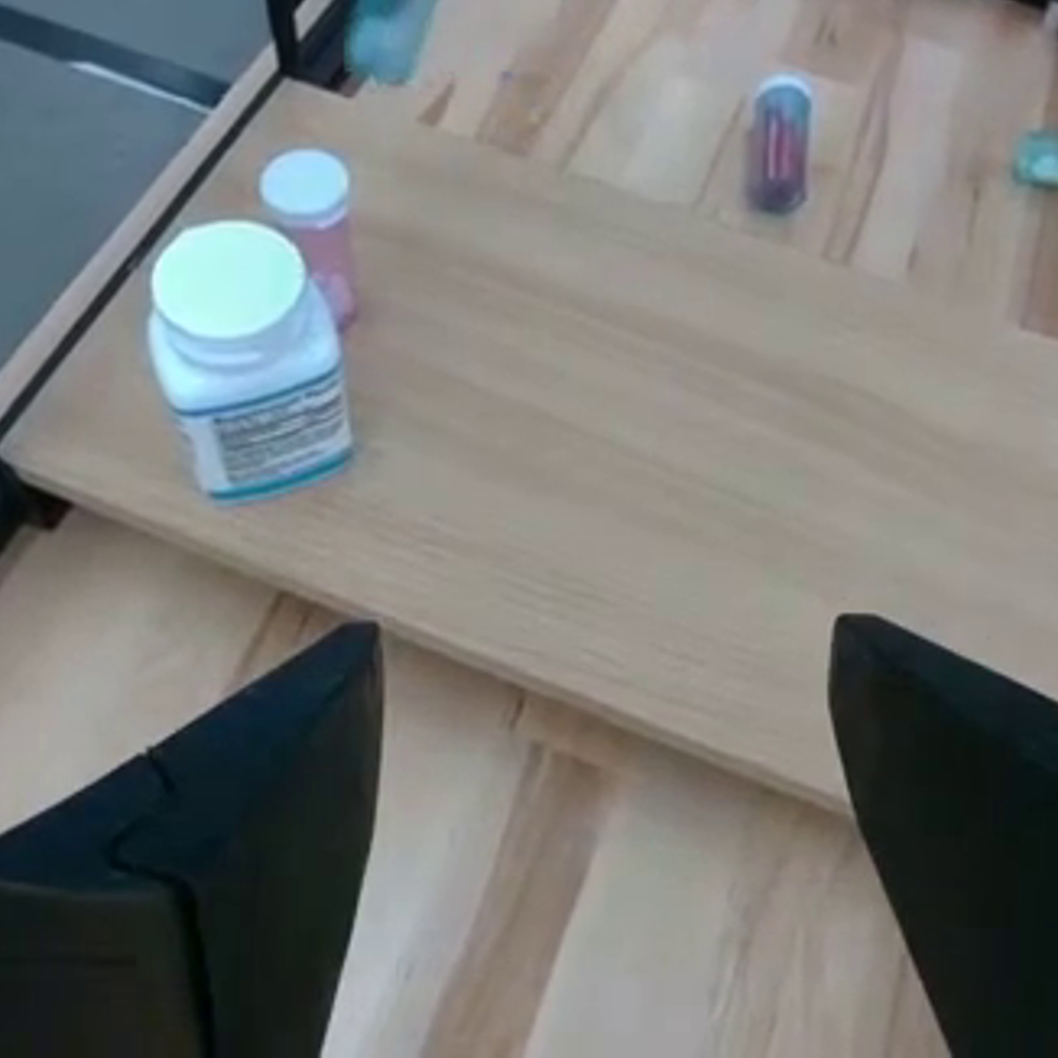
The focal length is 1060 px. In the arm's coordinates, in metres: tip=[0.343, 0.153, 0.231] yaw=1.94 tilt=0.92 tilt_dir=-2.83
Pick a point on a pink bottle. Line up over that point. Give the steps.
Pink bottle: at (309, 176)
Spot straight below the gripper: (496, 979)
Offset right in the picture: about -0.063 m
Offset up in the picture: about 0.206 m
Picture right, in the arm's axes = (cos(yaw), sin(yaw)) = (cos(1.94), sin(1.94)) = (-0.361, 0.933)
Picture up, in the arm's axes = (-sin(yaw), cos(yaw)) = (-0.933, -0.361)
Move = offset right * picture right + offset up * picture up = -0.063 * (-0.361, 0.933) + 0.206 * (-0.933, -0.361) = (-0.169, -0.133) m
New position = tip + move = (0.343, 0.153) + (-0.169, -0.133) = (0.174, 0.020) m
Length of the move = sqrt((-0.169)^2 + (-0.133)^2) = 0.215 m
Lined up to begin with (within 0.02 m)? 0.215 >= 0.02, so no
